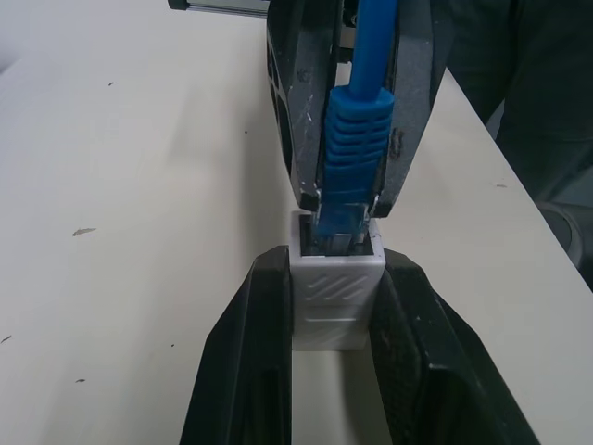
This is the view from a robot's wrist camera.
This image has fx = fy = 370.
Operator: What's the as-the-crow-flies distance from the point at (369, 236) to the point at (445, 199)? Use cm.
Robot: ~6.9 centimeters
Operator: What's the range from the camera to the tiny white boxy plastic coupler at (335, 295)? Use cm.
Robot: ~8.1 centimeters
Operator: Depth of the point at (105, 395) from the viewer? Use cm.
Robot: ~8.4 centimeters
Operator: am i right that the point at (482, 367) is further from camera than the point at (445, 199)
Robot: no
Operator: Depth estimate for the point at (204, 222), please. Use cm.
Robot: ~12.1 centimeters
Operator: Would you say the point at (369, 236) is behind the point at (169, 262), depth-wise, from the camera's view?
Robot: no
